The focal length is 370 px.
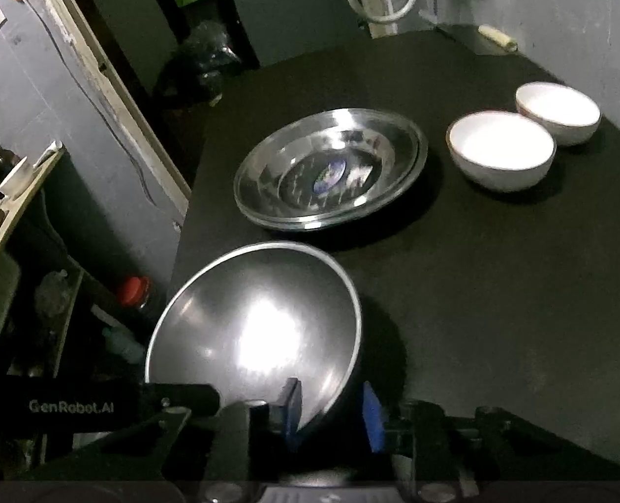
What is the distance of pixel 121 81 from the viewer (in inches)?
34.45

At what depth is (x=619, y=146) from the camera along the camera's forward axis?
0.262 metres

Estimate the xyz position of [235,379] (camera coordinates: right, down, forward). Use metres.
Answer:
(-0.044, 0.073, 0.199)

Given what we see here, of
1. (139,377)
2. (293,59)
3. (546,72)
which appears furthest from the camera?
(139,377)

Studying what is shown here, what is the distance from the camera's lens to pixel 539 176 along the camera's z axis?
9.29 inches

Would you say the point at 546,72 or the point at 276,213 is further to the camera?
the point at 546,72

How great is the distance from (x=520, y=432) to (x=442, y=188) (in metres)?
0.244

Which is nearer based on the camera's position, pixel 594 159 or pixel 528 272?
pixel 528 272

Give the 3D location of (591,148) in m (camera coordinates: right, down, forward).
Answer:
(0.269, -0.113, 0.271)

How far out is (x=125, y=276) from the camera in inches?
51.13

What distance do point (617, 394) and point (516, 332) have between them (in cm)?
7.7

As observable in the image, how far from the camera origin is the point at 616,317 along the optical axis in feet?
0.554

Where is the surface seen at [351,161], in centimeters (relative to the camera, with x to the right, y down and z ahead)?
(3.7, -8.3, 32.9)

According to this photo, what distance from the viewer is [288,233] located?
302mm

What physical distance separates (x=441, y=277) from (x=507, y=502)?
19.7cm

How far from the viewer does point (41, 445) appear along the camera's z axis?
690 millimetres

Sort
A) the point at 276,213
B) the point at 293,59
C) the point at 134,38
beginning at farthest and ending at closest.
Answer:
the point at 134,38, the point at 293,59, the point at 276,213

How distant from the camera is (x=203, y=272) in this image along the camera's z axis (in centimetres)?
21.5

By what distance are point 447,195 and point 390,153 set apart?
0.063 m

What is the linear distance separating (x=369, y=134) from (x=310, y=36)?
102.5 centimetres

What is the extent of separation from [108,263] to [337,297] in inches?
52.08

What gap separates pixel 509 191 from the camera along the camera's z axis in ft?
0.841

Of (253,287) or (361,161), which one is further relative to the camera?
(361,161)
